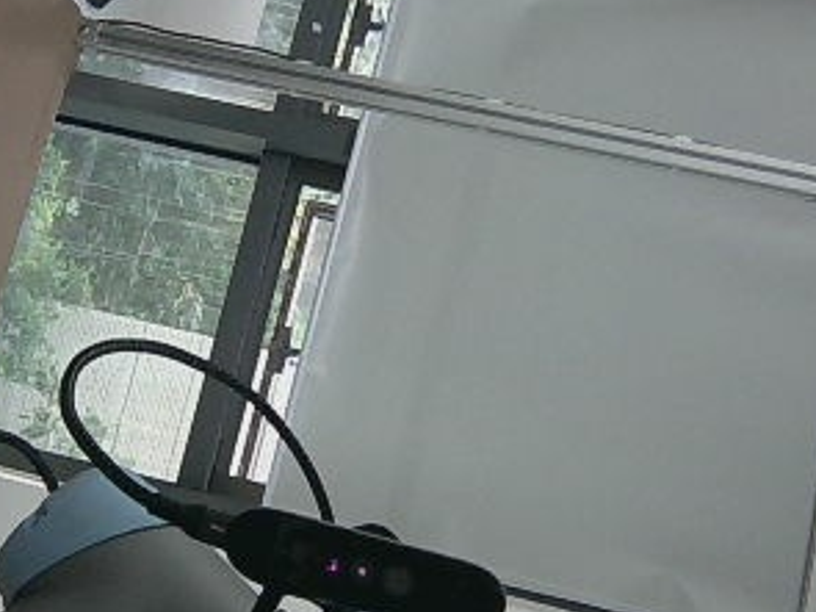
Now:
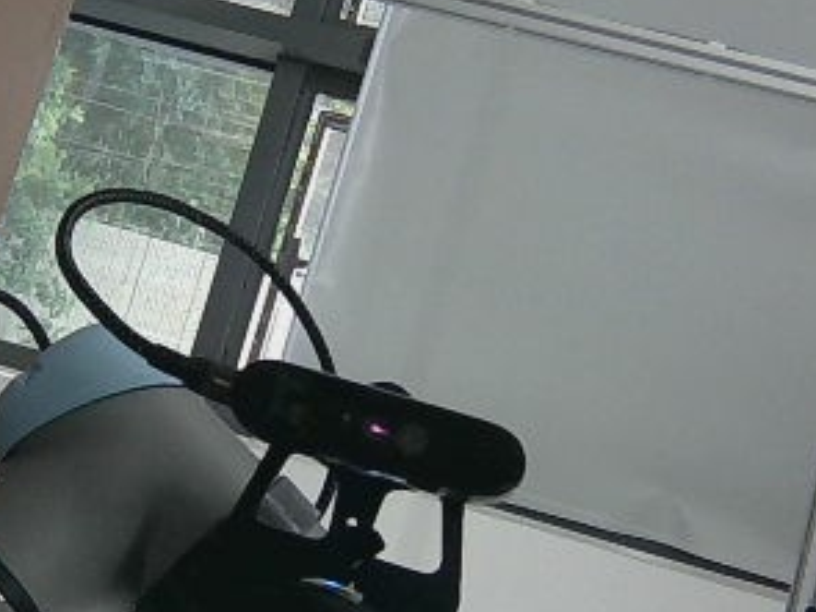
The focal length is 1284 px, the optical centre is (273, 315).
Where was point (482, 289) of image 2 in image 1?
[472, 373]
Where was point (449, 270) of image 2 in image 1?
[438, 355]
